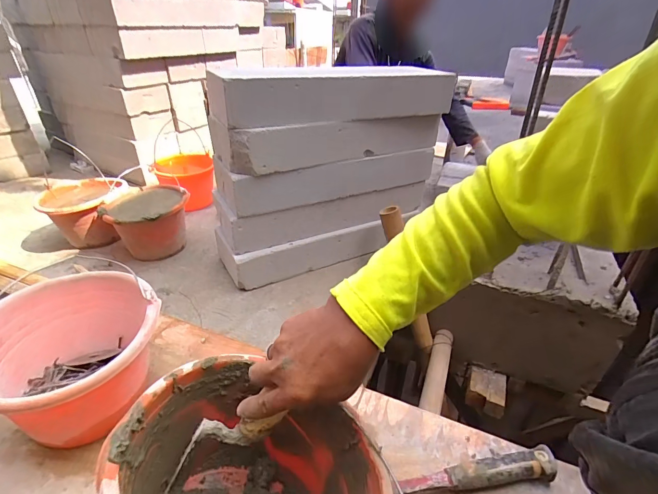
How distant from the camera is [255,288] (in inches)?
36.41

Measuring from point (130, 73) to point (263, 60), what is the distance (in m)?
0.861

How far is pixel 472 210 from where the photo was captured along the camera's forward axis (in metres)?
0.314

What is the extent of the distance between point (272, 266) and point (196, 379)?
54.3 cm

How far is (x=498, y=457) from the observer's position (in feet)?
1.663

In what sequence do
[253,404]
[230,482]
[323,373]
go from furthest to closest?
[230,482] > [253,404] > [323,373]

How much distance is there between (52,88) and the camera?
1807mm

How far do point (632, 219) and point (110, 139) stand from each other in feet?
5.999

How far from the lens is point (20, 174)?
1.719 meters

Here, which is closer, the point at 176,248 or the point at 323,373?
the point at 323,373

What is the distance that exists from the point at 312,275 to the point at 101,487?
2.413 ft

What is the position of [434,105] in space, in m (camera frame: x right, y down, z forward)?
(0.270, -0.364, 0.905)

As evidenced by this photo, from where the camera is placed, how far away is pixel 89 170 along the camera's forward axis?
176.8 cm

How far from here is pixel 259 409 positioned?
322mm

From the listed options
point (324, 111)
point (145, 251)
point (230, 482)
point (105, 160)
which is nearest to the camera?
point (230, 482)

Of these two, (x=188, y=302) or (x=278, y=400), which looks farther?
(x=188, y=302)

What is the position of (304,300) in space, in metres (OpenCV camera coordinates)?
(-0.063, 0.134, 0.891)

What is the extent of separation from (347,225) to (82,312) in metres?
0.633

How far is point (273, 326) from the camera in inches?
31.86

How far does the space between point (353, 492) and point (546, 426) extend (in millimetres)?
1276

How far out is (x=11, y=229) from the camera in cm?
124.4

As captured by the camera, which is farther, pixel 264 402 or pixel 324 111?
pixel 324 111

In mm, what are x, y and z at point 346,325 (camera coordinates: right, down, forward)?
(15, 68, 304)
